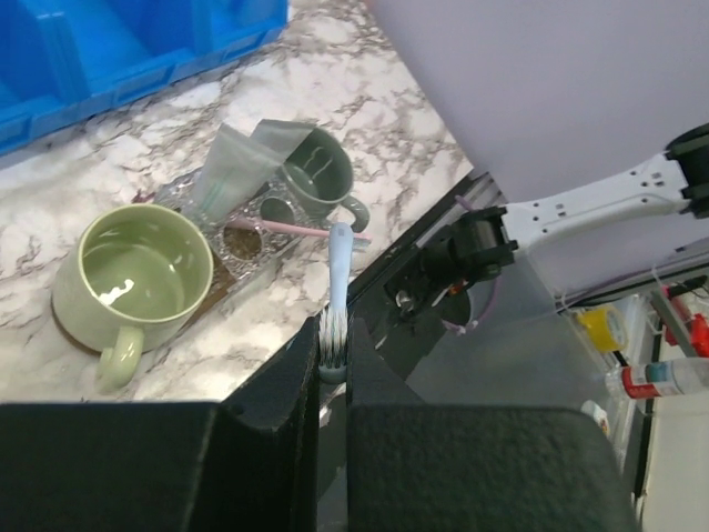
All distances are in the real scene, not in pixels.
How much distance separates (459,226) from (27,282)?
0.463 meters

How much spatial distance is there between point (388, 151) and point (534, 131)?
27.8 cm

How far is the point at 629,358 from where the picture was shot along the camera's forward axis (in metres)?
0.966

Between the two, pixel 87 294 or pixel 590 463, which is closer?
pixel 590 463

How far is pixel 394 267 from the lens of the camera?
623 millimetres

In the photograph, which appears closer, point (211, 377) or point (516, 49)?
point (211, 377)

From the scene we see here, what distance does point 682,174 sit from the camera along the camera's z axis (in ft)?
1.565

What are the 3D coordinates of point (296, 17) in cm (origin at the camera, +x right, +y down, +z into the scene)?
(-9.0, -38.8, 68.0)

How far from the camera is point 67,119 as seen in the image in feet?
1.265

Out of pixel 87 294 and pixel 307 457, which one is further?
pixel 87 294

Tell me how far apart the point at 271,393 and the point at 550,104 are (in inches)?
31.36

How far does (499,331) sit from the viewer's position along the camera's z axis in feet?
2.362

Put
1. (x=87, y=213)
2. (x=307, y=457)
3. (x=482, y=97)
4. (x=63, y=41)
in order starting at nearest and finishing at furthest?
1. (x=307, y=457)
2. (x=63, y=41)
3. (x=87, y=213)
4. (x=482, y=97)

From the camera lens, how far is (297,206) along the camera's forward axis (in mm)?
413

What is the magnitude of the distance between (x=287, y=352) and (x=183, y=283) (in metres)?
0.308

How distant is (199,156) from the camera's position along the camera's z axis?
49.3 cm

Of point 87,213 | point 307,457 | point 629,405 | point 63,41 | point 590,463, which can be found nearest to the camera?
point 590,463

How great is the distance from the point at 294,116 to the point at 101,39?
9.31 inches

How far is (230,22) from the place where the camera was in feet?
1.919

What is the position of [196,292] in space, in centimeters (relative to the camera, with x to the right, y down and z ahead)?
(-12.5, 2.1, 34.4)

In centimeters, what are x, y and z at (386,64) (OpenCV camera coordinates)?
(5.8, -36.3, 78.8)

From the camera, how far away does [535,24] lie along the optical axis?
691mm

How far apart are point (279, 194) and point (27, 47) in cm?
22.4
